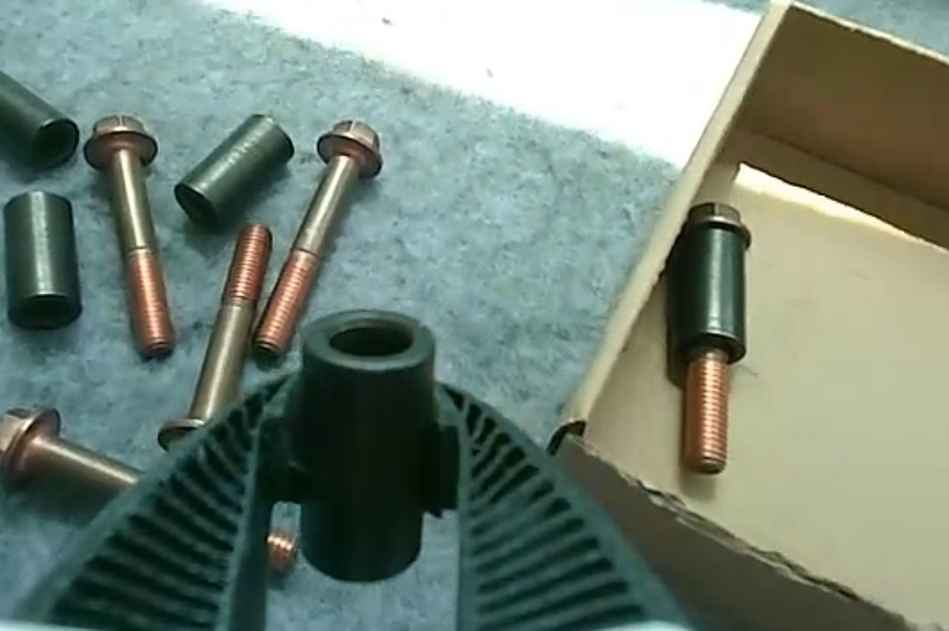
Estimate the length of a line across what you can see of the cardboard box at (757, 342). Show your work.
True size: about 14.8 cm
Edges: (757, 27), (757, 624)
Size in the image = 624 - 27 = 597 px
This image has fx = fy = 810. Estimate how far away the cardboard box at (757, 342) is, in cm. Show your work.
Distance from the camera = focal length * true size / size in the image = 810 * 14.8 / 597 = 20.1 cm
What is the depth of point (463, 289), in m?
0.229
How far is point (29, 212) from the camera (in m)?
0.217
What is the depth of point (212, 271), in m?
0.227
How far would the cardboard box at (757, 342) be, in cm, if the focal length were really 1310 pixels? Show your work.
Distance from the camera = focal length * true size / size in the image = 1310 * 14.8 / 597 = 32.5 cm
